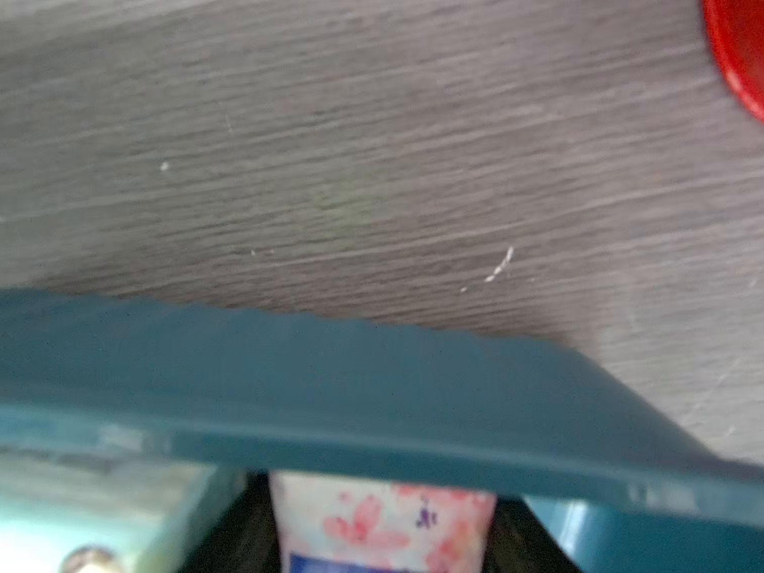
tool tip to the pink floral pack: 4 cm.
